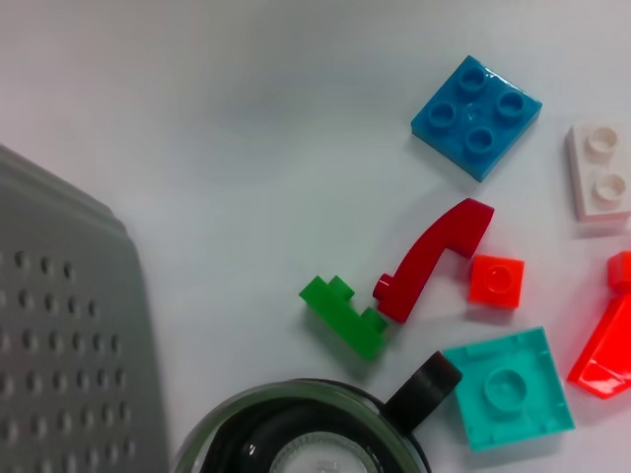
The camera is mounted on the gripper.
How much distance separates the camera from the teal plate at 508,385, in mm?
188 mm
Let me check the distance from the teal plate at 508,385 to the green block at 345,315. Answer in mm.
55 mm
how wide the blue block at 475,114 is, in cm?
3.2 cm
